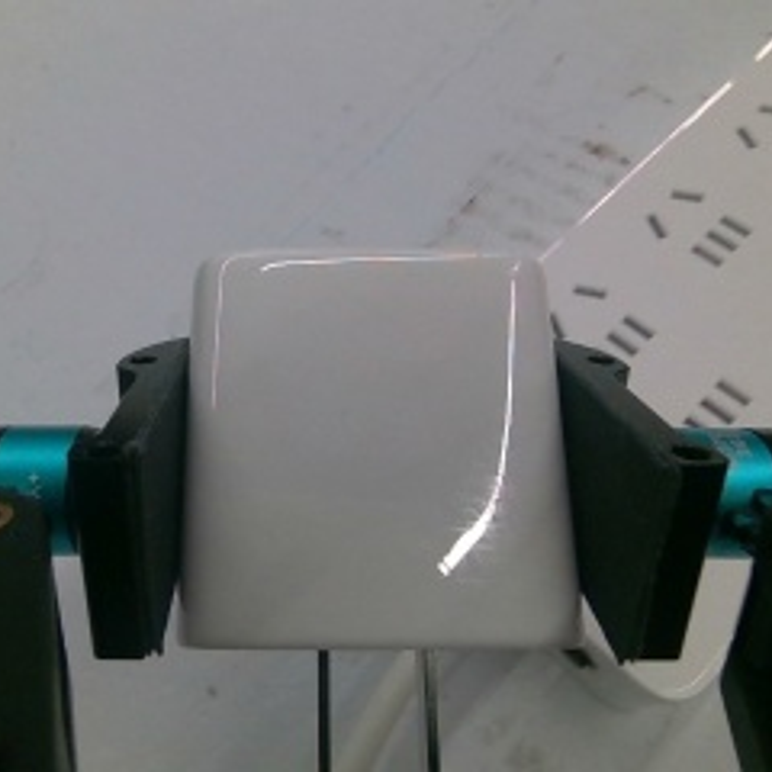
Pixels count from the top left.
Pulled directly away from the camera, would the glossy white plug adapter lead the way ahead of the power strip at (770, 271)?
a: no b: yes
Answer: a
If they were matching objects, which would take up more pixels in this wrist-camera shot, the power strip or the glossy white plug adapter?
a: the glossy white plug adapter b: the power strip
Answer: a
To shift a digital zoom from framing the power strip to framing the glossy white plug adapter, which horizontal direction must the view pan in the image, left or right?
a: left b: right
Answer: a
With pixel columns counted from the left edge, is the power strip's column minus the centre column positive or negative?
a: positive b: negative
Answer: a
